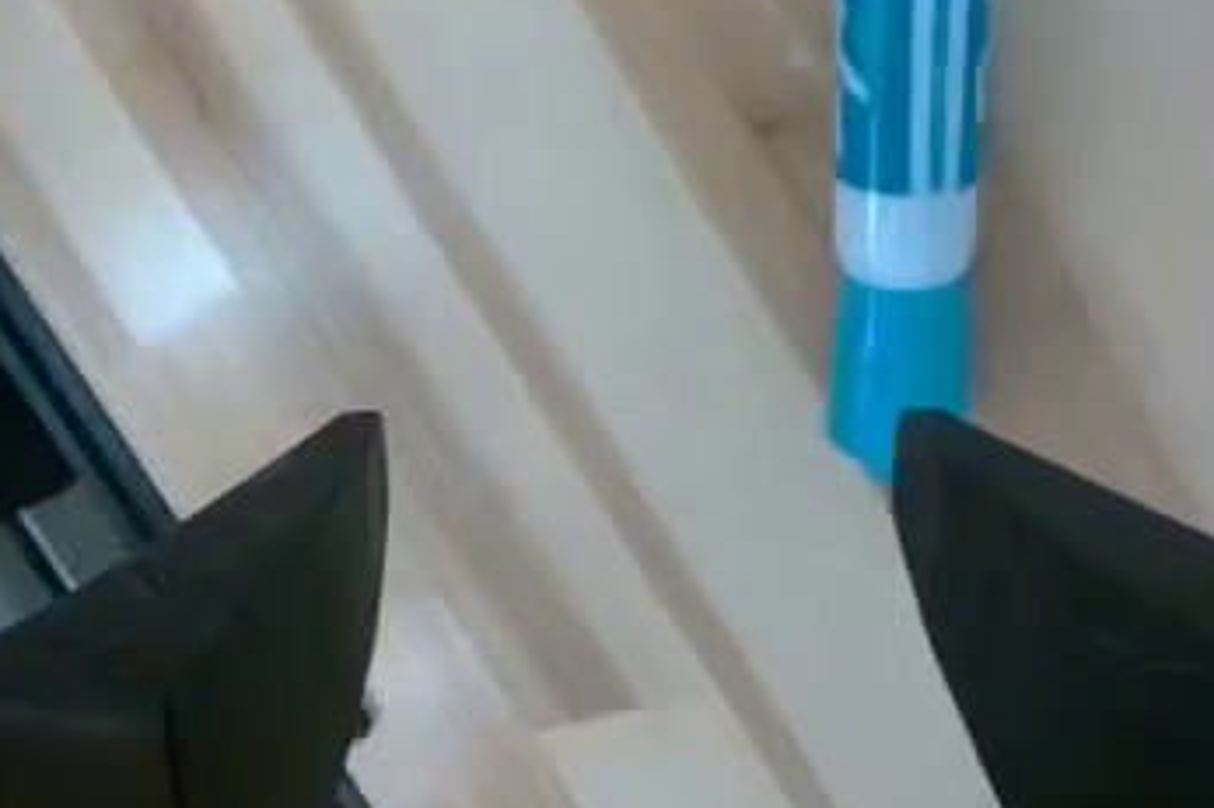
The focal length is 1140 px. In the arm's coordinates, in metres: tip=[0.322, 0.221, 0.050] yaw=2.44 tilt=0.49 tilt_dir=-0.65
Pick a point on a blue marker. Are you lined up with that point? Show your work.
Blue marker: at (897, 124)
Going straight down, the gripper lands at: (811, 248)
Error right in the image ~ 0.013 m
Error up in the image ~ 0.024 m
Image right, in the arm's axes = (cos(yaw), sin(yaw)) = (cos(2.44), sin(2.44)) = (-0.764, 0.645)
Image up, in the arm's axes = (-sin(yaw), cos(yaw)) = (-0.645, -0.764)
Move = error right * image right + error up * image up = 0.013 * (-0.764, 0.645) + 0.024 * (-0.645, -0.764) = (-0.025, -0.010) m
Goal = tip + move = (0.322, 0.221) + (-0.025, -0.010) = (0.297, 0.211) m
Distance to move = sqrt((-0.025)**2 + (-0.010)**2) = 0.027 m
Lined up (within 0.02 m)? 0.027 >= 0.02, so no
